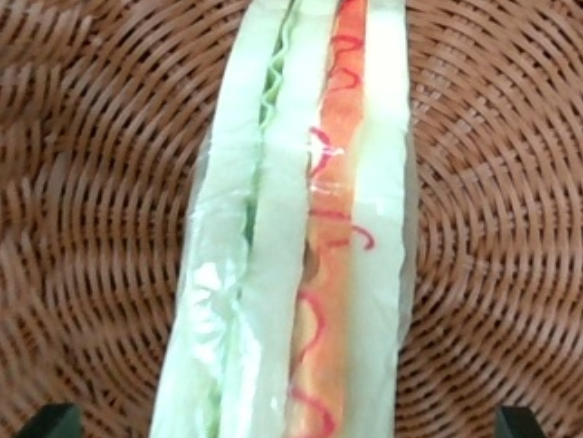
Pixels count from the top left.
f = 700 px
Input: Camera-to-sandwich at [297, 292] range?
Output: 15.4 cm
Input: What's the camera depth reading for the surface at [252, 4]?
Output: 20.6 cm
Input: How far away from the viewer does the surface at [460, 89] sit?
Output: 22.7 cm
